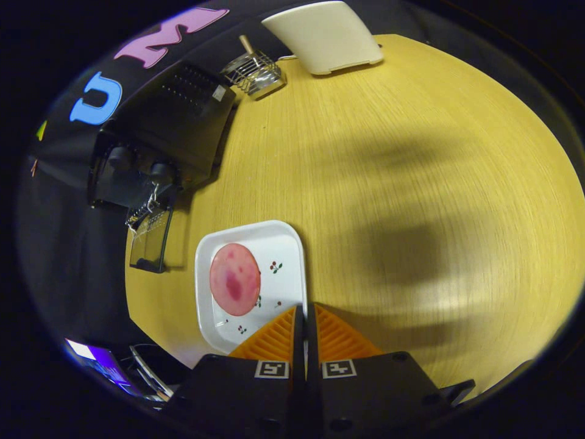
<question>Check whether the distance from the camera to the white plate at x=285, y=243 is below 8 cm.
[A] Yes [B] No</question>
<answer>[B] No</answer>
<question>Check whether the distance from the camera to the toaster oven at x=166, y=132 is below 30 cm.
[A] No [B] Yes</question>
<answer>[B] Yes</answer>
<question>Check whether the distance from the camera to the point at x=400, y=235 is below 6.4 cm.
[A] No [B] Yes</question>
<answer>[A] No</answer>
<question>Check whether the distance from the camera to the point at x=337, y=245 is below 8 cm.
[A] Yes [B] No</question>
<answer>[B] No</answer>
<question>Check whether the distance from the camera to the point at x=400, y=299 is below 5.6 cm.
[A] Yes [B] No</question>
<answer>[B] No</answer>
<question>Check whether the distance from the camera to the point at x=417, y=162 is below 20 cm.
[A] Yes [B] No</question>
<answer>[A] Yes</answer>
